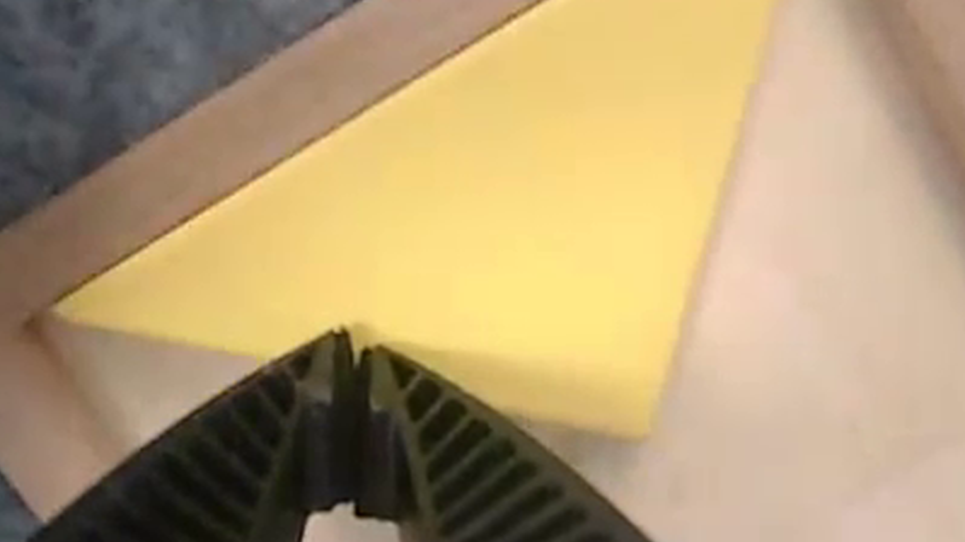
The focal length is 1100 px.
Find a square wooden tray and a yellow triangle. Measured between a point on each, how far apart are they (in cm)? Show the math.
Square wooden tray: pixel (908, 463), depth ≈ 14.0 cm
Yellow triangle: pixel (504, 221), depth ≈ 12.6 cm
Offset across the image ≈ 6.1 cm
Depth offset = 14.0 − 12.6 = 1.4 cm
Distance = √(offset across the image² + depth offset²) = √(6.1² + 1.4²) = 6.3 cm
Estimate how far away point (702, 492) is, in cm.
13.9
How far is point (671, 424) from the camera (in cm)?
13.7
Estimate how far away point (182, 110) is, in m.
0.130
